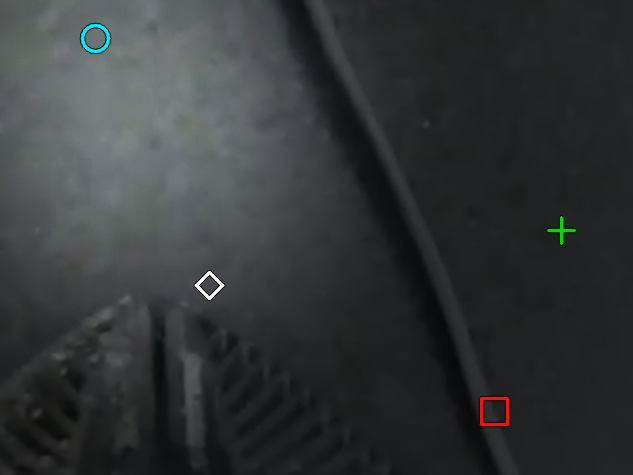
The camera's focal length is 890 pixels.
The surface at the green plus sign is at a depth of 5.7 inches.
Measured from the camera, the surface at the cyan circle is 4.5 inches away.
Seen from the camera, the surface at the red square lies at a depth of 5.7 inches.
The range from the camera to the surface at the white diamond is 4.9 inches.
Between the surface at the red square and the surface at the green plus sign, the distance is 1.2 inches.
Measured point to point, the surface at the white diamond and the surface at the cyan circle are 1.5 inches apart.
